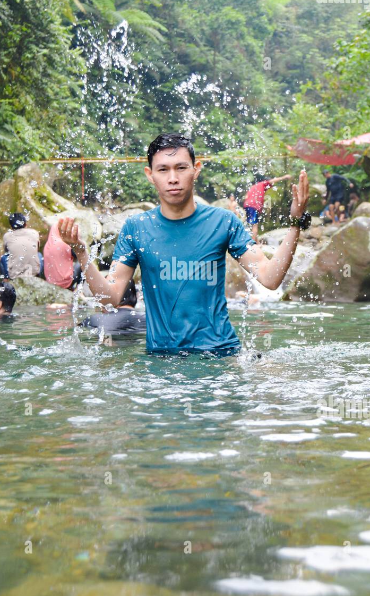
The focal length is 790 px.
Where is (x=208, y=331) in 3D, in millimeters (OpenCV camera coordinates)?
(148, 212, 4988)

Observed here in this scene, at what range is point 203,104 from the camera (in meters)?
41.2

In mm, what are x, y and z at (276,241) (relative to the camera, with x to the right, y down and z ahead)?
(2282, -1398, 19518)

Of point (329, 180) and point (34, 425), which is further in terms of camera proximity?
point (329, 180)

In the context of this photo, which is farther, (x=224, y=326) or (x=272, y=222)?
(x=272, y=222)

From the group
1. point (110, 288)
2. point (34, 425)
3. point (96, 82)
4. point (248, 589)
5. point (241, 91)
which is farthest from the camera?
point (241, 91)

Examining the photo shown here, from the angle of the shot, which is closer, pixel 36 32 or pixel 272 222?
pixel 36 32

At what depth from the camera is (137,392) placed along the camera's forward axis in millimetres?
4280

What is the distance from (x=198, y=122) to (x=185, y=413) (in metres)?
36.3

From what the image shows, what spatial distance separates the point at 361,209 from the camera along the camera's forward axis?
55.0ft

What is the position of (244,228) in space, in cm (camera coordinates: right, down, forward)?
(39, -45, 515)

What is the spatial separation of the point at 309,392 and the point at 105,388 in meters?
1.13

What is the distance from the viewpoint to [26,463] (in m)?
2.96

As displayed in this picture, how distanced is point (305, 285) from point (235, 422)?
8833 mm

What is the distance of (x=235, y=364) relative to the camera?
4.92 meters

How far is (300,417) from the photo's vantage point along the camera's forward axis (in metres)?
3.68

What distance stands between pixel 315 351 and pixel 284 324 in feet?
8.21

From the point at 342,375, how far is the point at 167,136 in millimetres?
1862

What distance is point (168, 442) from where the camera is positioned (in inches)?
127

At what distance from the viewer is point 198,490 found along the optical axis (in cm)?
261

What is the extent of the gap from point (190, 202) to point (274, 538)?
318 cm

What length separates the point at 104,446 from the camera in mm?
3183

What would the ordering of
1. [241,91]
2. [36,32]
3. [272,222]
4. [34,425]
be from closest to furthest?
[34,425]
[36,32]
[272,222]
[241,91]
